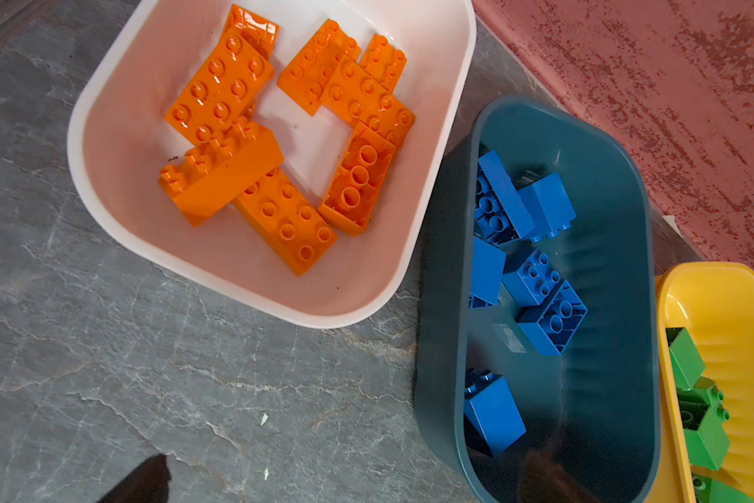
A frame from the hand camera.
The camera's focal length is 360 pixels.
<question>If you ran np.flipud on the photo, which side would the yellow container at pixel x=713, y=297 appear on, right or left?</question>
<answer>Right.</answer>
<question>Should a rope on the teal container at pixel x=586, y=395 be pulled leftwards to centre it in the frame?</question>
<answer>Yes.</answer>
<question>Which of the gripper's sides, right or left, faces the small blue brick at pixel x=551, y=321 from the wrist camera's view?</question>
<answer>Right.</answer>
